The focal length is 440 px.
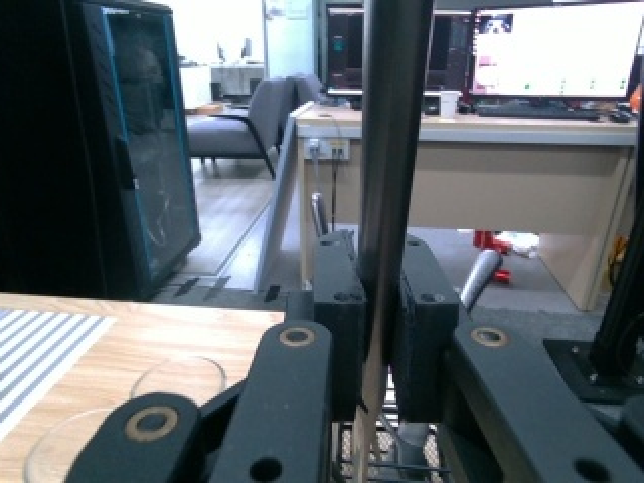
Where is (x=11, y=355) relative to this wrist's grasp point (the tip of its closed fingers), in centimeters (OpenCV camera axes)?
(-37.7, 12.7, 40.6)

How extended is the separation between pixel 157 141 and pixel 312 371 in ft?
6.353

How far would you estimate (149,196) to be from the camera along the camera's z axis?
1.791m

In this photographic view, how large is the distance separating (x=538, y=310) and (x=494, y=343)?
1915 mm

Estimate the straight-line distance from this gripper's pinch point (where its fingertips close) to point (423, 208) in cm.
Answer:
162.5

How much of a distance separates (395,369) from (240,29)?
5.161 meters

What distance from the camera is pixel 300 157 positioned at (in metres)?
1.659

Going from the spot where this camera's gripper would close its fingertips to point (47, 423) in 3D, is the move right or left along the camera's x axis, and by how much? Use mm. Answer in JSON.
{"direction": "left", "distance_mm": 276}

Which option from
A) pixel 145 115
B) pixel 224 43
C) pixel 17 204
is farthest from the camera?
pixel 224 43

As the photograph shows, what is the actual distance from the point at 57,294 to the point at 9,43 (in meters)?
0.837

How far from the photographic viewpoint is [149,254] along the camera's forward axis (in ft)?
5.863

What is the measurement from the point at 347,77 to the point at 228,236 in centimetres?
110.2

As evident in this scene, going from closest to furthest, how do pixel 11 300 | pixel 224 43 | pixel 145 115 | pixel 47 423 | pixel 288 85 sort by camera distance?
pixel 47 423
pixel 11 300
pixel 145 115
pixel 288 85
pixel 224 43

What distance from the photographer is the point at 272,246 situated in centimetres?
195.9

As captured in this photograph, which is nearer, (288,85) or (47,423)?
(47,423)

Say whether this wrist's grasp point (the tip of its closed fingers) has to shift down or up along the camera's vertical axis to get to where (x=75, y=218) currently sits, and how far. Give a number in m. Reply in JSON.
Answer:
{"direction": "up", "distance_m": 0.084}

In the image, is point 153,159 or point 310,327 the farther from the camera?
point 153,159

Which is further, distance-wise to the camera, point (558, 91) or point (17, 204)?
point (558, 91)

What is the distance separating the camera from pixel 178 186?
2.020m

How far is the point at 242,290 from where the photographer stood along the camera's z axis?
1.930 metres

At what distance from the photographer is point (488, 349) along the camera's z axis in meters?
0.068

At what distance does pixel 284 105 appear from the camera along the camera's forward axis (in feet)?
12.164

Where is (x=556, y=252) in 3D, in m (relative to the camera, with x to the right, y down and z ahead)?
(1.100, 0.052, 2.024)

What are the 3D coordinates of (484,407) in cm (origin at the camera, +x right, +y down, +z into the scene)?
(2.2, 2.3, 6.0)

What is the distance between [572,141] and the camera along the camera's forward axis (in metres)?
1.499

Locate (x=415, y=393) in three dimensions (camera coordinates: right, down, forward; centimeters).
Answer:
(1.7, 2.8, 8.0)

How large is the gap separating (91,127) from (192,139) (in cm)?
198.2
